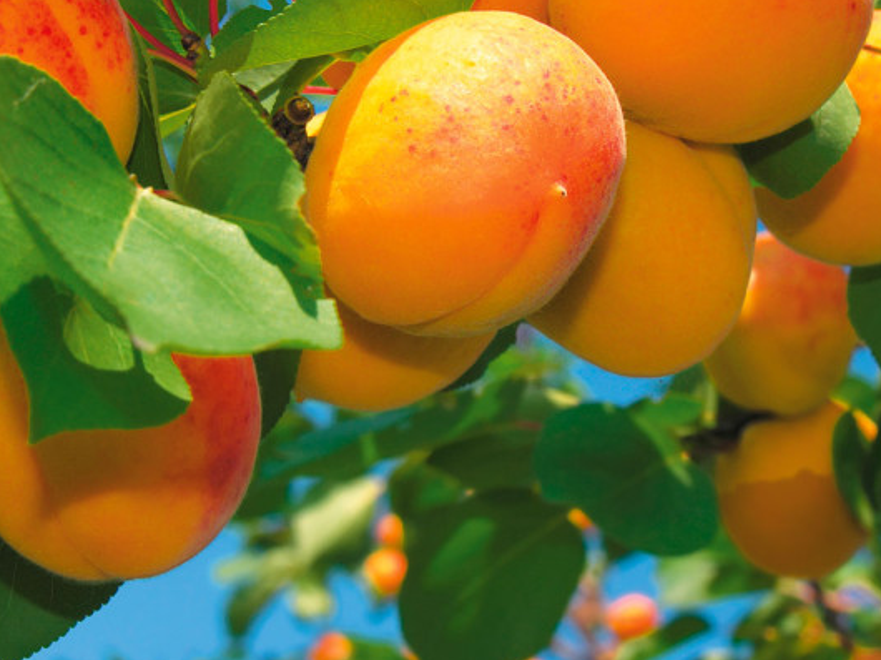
Measured side to side, is the apricot at x=464, y=175 larger than 5 inches?
A: No
B: Yes

A

How far into the scene is the green leaf at x=364, y=0, counting from the camera?
A: 14.7 inches
B: 20.7 inches
C: 7.4 inches
D: 10.4 inches

D

Between the apricot at x=464, y=175 and the green leaf at x=364, y=0, what's the distance?
A: 1.3 inches
B: 0.7 inches
C: 4.2 inches
D: 2.4 inches

A

